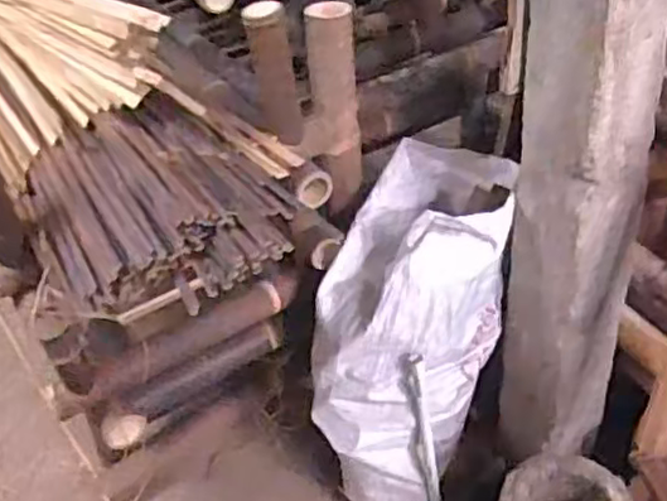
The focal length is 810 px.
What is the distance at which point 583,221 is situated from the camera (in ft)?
4.206

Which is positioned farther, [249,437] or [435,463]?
[249,437]

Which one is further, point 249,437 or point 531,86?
point 249,437

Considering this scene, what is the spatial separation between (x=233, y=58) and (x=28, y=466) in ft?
3.679

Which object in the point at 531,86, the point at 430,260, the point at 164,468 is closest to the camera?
the point at 531,86

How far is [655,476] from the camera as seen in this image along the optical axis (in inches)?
58.85

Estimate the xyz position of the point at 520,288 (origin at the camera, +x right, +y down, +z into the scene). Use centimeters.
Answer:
(34.5, 7.0, 151.2)

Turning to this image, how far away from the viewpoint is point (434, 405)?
1.516 m

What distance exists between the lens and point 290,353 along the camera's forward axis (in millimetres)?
1936

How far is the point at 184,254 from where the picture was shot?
3.897 feet

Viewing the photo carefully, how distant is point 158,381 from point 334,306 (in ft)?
1.339

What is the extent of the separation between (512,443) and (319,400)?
415mm

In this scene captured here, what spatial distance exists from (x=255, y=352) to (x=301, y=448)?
0.976 ft

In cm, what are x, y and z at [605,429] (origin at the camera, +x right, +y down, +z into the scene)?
(55.2, 36.4, 165.4)

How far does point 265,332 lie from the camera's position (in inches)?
67.78

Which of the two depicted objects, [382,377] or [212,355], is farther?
[212,355]

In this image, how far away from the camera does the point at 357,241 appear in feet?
5.211

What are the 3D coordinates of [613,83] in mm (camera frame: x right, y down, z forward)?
(389, -231, 1144)

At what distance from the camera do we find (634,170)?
4.216 ft

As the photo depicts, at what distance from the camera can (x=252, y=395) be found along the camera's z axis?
76.43 inches

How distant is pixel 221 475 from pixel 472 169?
2.942 feet

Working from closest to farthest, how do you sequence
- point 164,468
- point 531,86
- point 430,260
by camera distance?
point 531,86, point 430,260, point 164,468

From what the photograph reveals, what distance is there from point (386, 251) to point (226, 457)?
2.146ft
